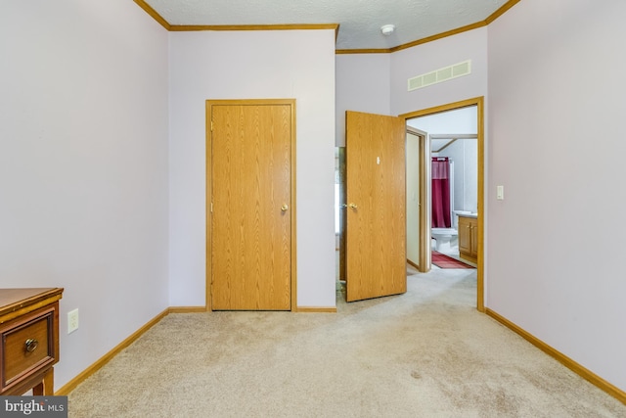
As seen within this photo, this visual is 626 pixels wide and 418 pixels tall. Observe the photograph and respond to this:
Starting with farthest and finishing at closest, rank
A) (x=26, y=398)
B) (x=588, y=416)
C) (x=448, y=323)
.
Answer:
(x=448, y=323)
(x=588, y=416)
(x=26, y=398)

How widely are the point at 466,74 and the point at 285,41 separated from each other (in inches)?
66.9

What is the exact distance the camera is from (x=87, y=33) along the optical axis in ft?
5.55

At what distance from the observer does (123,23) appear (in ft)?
6.64

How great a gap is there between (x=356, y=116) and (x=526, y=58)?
1377mm

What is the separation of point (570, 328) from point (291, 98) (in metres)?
2.61

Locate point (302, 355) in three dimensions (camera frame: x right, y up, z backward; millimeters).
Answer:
(-67, -963, -1894)

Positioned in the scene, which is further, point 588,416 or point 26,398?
point 588,416

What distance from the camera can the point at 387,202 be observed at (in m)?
2.99

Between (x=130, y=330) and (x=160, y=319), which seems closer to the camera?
(x=130, y=330)

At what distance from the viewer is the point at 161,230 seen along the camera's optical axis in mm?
2510

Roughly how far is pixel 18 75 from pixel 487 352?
3.02 metres

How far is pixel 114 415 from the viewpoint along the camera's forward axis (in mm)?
1374

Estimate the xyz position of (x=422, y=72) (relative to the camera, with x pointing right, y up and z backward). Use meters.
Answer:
(1.12, 1.39, -2.96)

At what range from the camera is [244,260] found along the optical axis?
8.57 ft

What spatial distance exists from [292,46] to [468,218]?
12.5ft

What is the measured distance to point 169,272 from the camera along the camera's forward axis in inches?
104

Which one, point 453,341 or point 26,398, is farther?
point 453,341

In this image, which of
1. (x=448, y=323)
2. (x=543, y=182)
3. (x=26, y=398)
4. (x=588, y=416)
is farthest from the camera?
(x=448, y=323)

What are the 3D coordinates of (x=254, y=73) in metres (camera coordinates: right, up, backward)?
(-0.53, 1.22, -2.61)

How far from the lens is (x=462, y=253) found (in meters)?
4.99

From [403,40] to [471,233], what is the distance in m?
3.15

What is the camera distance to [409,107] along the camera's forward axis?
10.1 feet
